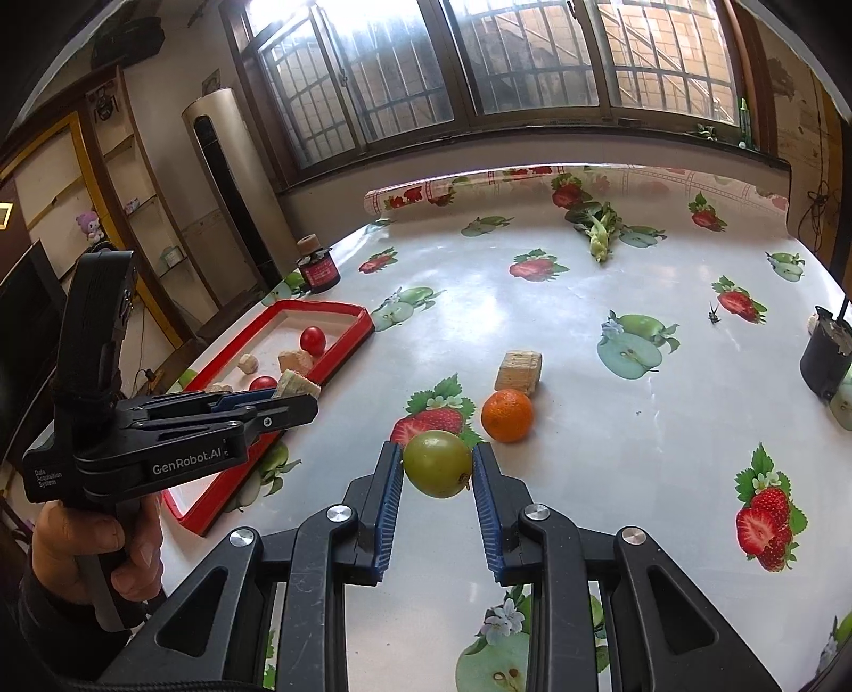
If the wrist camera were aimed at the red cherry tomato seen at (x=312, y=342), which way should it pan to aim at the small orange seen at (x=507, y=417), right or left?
right
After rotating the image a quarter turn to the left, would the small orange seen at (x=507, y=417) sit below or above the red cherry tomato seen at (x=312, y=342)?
above
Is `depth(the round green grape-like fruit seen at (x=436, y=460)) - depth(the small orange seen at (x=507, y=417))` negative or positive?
negative
